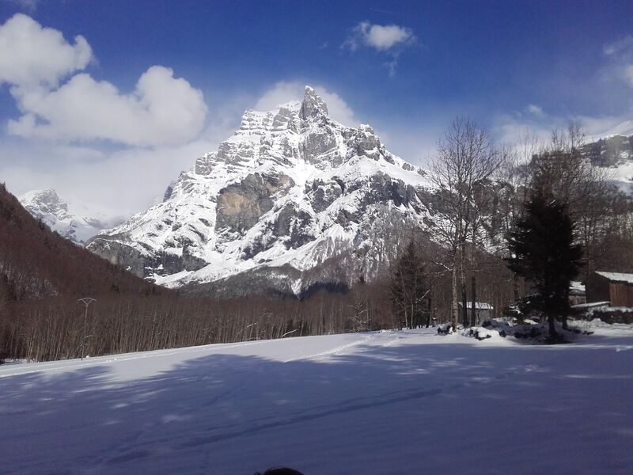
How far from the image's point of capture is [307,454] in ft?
17.1

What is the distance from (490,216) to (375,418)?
24.0 m

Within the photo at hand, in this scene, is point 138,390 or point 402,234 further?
point 402,234

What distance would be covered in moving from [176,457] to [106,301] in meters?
82.5

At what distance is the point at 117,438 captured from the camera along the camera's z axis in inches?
260

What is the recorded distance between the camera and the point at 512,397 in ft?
23.8

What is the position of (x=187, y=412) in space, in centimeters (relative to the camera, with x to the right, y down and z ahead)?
(-260, 351, 805)

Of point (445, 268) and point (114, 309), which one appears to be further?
point (114, 309)

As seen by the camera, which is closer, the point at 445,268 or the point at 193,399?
the point at 193,399

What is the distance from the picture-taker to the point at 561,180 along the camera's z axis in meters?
27.0

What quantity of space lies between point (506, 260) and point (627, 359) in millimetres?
11419

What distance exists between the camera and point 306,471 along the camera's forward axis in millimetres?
4688

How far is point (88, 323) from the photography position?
207ft

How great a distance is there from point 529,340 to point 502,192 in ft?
45.3

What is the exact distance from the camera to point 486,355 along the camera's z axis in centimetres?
1387

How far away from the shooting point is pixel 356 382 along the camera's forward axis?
9.96m

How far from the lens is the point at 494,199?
27.5m

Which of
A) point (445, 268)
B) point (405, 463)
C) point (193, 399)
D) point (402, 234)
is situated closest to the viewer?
point (405, 463)

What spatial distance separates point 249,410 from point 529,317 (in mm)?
22301

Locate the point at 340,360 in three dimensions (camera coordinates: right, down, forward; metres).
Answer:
(0.90, 4.56, 14.87)

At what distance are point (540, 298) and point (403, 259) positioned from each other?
29299 millimetres

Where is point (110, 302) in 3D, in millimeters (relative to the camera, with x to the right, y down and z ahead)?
(-39283, 12290, 76375)

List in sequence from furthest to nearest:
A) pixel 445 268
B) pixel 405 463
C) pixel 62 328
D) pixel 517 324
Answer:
pixel 62 328
pixel 445 268
pixel 517 324
pixel 405 463
